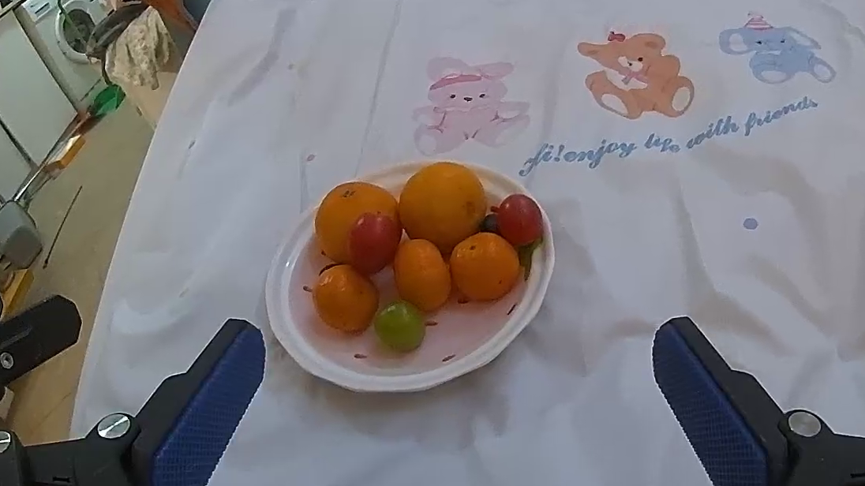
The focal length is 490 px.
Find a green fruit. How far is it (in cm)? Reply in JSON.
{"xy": [400, 325], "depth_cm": 28.1}
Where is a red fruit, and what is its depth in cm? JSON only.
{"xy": [374, 233], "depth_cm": 30.1}
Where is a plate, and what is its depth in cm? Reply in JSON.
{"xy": [466, 336], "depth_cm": 28.8}
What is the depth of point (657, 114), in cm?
38.7
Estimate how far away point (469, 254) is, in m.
0.297
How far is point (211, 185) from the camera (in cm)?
41.7
